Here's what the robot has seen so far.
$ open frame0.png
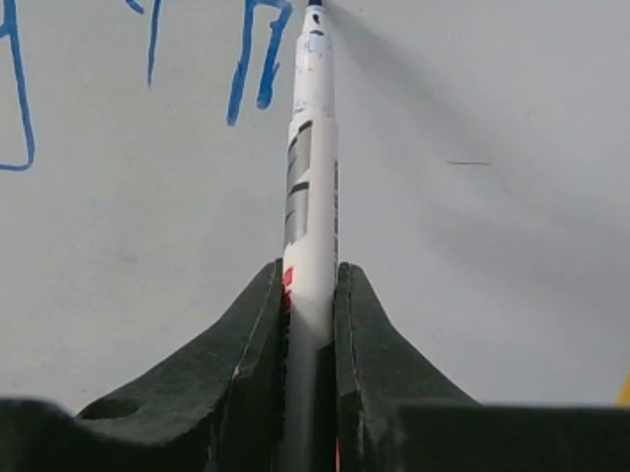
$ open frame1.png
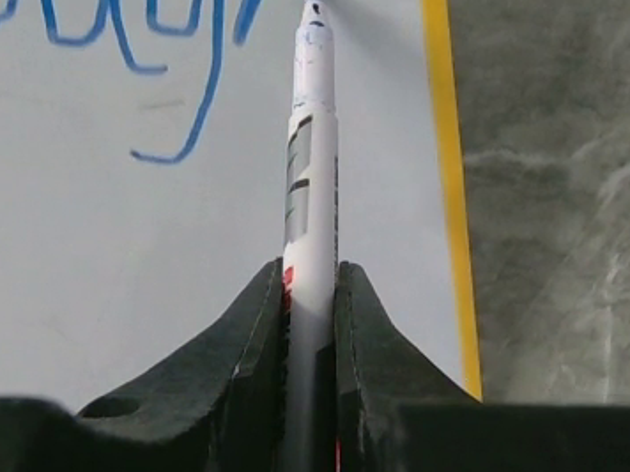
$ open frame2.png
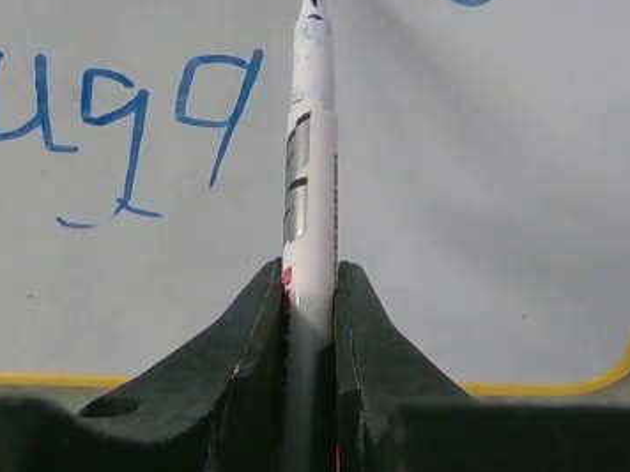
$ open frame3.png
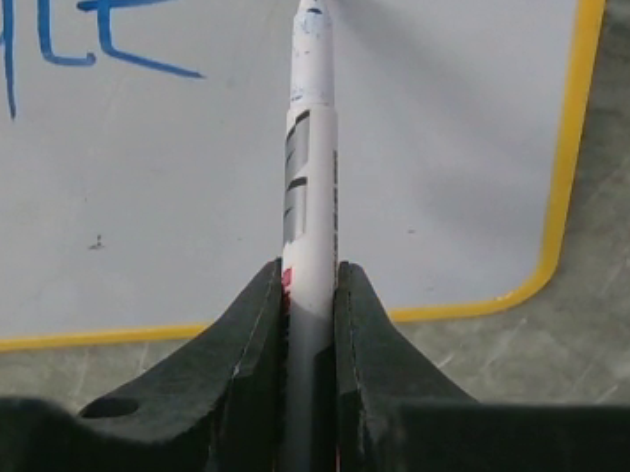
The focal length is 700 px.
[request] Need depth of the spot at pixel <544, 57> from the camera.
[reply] The depth at the spot at pixel <544, 57> is 0.157 m.
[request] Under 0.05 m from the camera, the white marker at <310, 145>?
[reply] no
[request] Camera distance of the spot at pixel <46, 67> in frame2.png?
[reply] Measured from the camera, the spot at pixel <46, 67> in frame2.png is 0.175 m away.
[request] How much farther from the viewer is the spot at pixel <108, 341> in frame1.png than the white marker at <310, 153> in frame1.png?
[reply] Subtracting the depth of the white marker at <310, 153> in frame1.png from that of the spot at pixel <108, 341> in frame1.png gives 0.095 m.
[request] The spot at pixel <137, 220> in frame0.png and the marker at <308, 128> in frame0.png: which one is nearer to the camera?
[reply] Depth-wise, of the spot at pixel <137, 220> in frame0.png and the marker at <308, 128> in frame0.png, the nearer is the marker at <308, 128> in frame0.png.
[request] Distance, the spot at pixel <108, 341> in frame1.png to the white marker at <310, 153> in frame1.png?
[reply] The spot at pixel <108, 341> in frame1.png and the white marker at <310, 153> in frame1.png sit about 0.125 m from each other.
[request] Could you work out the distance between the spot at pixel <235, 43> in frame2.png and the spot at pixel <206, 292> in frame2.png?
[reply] The direct distance between the spot at pixel <235, 43> in frame2.png and the spot at pixel <206, 292> in frame2.png works out to 0.092 m.
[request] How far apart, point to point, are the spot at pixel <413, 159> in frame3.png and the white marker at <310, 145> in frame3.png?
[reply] The spot at pixel <413, 159> in frame3.png and the white marker at <310, 145> in frame3.png are 0.060 m apart.
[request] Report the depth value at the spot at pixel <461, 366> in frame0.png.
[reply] The spot at pixel <461, 366> in frame0.png has a depth from the camera of 0.246 m.
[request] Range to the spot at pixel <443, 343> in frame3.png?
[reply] Looking through the camera, the spot at pixel <443, 343> in frame3.png is about 0.242 m away.
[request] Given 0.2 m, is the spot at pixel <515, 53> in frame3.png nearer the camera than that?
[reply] yes
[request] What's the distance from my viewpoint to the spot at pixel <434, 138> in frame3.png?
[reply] The depth at the spot at pixel <434, 138> in frame3.png is 0.176 m.
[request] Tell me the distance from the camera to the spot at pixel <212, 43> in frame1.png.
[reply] From where the picture was taken, the spot at pixel <212, 43> in frame1.png is about 0.160 m away.
